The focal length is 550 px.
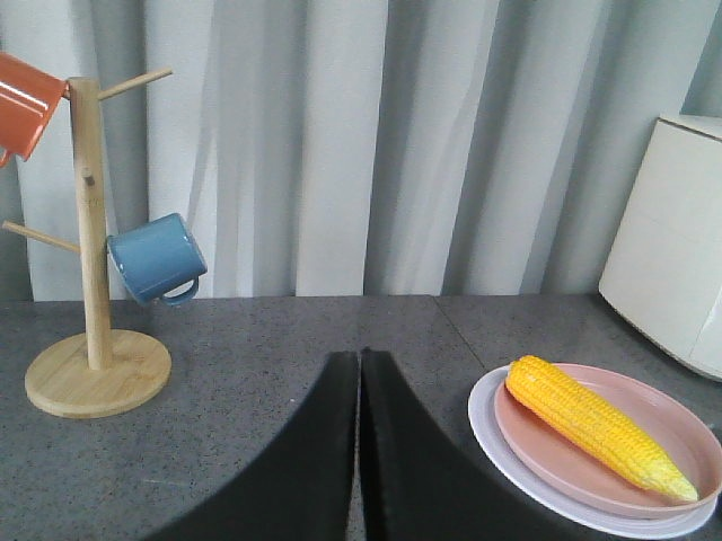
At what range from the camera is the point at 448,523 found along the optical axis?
58 mm

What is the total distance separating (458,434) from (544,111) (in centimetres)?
43.0

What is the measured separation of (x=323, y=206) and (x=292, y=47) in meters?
0.189

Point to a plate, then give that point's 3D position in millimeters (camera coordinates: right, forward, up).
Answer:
[553, 449], at (181, 518, -178)

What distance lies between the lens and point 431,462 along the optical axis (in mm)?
73

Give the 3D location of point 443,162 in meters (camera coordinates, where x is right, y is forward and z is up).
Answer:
(0.111, 0.712, 0.121)

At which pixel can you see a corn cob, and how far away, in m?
(592,423), 0.502 m

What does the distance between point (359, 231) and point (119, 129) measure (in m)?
0.311

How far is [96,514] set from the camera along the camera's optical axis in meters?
0.422

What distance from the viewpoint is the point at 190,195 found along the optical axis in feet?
2.126

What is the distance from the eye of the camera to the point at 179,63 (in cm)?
58.0

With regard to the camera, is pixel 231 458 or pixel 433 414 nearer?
pixel 231 458

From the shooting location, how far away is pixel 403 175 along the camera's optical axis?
728mm

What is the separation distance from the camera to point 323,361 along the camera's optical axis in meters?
0.632

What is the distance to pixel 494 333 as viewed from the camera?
29.18 inches

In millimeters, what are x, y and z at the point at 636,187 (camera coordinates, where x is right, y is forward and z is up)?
(401, 804, 100)

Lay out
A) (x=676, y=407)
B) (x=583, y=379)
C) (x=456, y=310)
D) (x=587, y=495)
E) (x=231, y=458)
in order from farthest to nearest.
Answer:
(x=456, y=310) > (x=583, y=379) > (x=676, y=407) > (x=231, y=458) > (x=587, y=495)

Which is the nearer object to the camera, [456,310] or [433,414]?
[433,414]

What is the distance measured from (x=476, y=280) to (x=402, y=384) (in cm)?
77.0
